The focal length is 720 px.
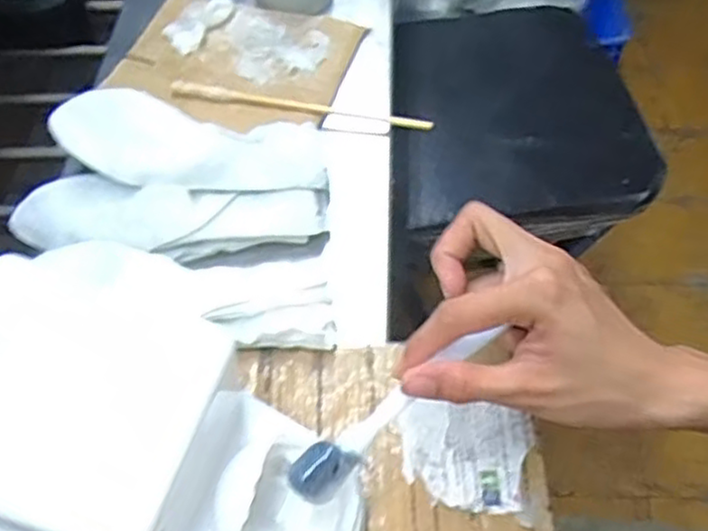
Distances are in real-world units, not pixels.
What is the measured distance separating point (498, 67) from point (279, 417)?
62.8cm

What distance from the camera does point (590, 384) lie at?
32.0 centimetres

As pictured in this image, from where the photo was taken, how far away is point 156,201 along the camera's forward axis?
45.4 cm

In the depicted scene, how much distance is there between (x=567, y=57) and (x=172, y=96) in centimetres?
52.7

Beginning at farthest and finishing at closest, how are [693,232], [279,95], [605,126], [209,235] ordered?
[693,232] → [605,126] → [279,95] → [209,235]

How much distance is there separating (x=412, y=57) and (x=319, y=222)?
484 millimetres

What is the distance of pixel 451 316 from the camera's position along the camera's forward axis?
13.16 inches

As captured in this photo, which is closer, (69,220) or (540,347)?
(540,347)

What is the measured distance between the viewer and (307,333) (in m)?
0.41

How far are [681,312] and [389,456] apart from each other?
111.3 centimetres

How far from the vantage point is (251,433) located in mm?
352

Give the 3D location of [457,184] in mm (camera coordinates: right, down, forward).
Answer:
(112, -87, 769)

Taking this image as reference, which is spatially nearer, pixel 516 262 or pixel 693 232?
pixel 516 262

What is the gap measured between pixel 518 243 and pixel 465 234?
2.7cm

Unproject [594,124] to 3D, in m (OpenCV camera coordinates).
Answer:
(0.279, -0.164, 0.821)

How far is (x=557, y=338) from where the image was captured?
32.0 cm

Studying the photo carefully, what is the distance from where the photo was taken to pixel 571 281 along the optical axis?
0.33 meters

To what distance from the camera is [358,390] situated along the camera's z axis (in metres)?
0.41

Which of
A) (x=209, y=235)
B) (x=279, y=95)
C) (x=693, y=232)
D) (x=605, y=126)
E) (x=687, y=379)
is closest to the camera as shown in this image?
(x=687, y=379)

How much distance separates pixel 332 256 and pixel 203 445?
0.17m

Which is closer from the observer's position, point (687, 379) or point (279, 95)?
point (687, 379)

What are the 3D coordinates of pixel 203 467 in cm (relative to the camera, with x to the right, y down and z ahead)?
(-7.1, 9.5, 33.9)

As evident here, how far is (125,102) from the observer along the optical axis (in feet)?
1.56
